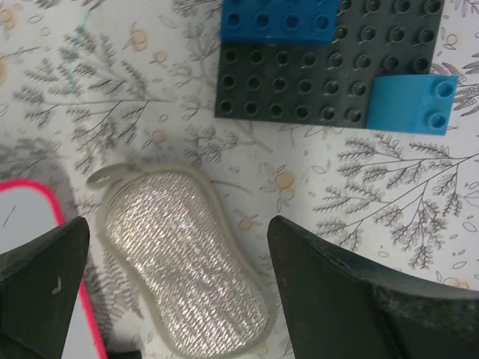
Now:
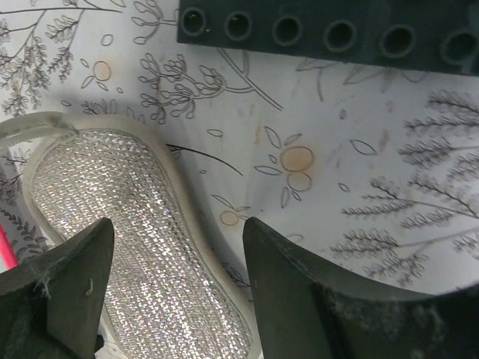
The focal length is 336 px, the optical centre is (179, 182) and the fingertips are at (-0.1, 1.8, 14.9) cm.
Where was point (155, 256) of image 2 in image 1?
[200, 260]
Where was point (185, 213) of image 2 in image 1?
[222, 223]
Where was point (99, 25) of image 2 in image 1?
[158, 109]
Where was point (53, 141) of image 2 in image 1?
[126, 183]
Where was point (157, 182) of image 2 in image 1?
[201, 204]
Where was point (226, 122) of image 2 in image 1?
[240, 163]
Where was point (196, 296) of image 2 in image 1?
[231, 288]
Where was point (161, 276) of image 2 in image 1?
[204, 276]
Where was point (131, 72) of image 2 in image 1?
[178, 136]
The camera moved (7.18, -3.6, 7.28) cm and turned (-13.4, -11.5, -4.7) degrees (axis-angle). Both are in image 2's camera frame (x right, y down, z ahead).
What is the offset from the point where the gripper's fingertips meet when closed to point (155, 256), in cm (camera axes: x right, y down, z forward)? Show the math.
In image 1: (200, 260)
Lens distortion: small
With the camera's turn undone = (200, 260) rotated by (13.4, 11.5, 4.7) degrees = (265, 185)
Parallax in x = 265 - 155 = 110 px
Pixels from centre = 265 - 179 = 86 px
Depth = (focal length × move right - pixels from centre × move ahead) / parallax = (336 × 7.18 - 86 × 7.28) / 110 = (2412.48 - 626.08) / 110 = 1786.4 / 110 = 16.2 cm
Right of the camera = (x - centre x) × depth / focal length = (155 - 179) × 16.2 / 336 = -1.2 cm
Down from the camera = (y - centre y) × depth / focal length = (256 - 182) × 16.2 / 336 = 3.6 cm
Offset = (right, down, depth) - fingertips = (-1.2, 3.6, 16.2) - (-0.1, 1.8, 14.9) = (-1.1, 1.8, 1.3) cm
Between the fingers? no
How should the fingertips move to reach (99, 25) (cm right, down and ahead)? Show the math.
In image 1: (158, 109)
Lens distortion: small
With the camera's turn undone = (158, 109) rotated by (13.4, 11.5, 4.7) degrees = (237, 20)
Parallax in x = 237 - 99 = 138 px
Pixels from centre = 237 - 179 = 58 px
Depth = (focal length × move right - pixels from centre × move ahead) / parallax = (336 × 7.18 - 58 × 7.28) / 138 = (2412.48 - 422.24) / 138 = 1990.24 / 138 = 14.4 cm
Right of the camera = (x - centre x) × depth / focal length = (99 - 179) × 14.4 / 336 = -3.4 cm
Down from the camera = (y - centre y) × depth / focal length = (25 - 182) × 14.4 / 336 = -6.7 cm
Offset = (right, down, depth) - fingertips = (-3.4, -6.7, 14.4) - (-0.1, 1.8, 14.9) = (-3.3, -8.5, -0.5) cm
Between the fingers? no
